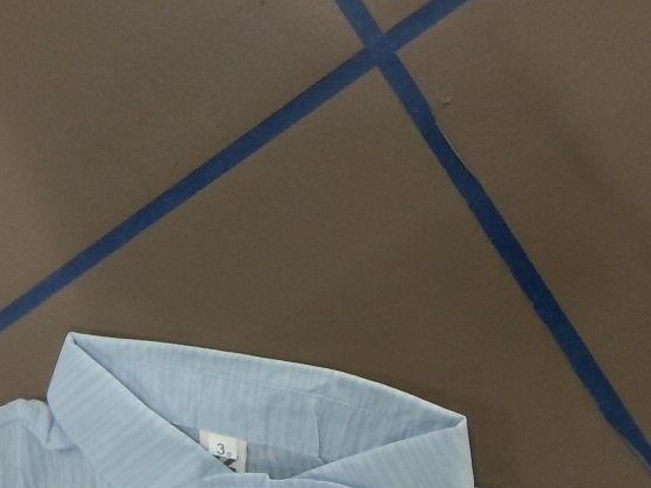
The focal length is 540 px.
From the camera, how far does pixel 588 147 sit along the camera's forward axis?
23.1cm

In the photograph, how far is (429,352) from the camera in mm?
248

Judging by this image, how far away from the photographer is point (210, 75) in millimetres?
263

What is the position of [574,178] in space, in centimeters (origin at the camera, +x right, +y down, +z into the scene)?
(10.7, -2.8, 23.3)

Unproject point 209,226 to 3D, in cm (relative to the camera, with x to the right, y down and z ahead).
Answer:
(-5.8, -0.9, 26.6)

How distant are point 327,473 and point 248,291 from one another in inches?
3.71

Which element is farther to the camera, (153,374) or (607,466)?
(153,374)

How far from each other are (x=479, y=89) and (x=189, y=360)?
0.188m

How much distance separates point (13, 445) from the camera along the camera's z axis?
28.9 cm

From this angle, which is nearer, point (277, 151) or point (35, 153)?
point (277, 151)

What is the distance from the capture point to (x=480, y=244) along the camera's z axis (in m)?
0.242

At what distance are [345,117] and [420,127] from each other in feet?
0.116

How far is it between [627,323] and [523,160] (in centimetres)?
8.2

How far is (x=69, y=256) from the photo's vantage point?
0.279m

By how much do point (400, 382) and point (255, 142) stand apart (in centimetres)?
13.3

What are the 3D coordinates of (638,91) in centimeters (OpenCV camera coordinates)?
(13.2, -6.4, 22.7)

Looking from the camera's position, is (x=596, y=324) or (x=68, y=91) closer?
(x=596, y=324)

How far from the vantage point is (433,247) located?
24.6cm

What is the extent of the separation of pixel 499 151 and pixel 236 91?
0.126m

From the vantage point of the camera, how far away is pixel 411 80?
0.245 m

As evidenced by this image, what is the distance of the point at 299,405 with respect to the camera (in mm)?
260
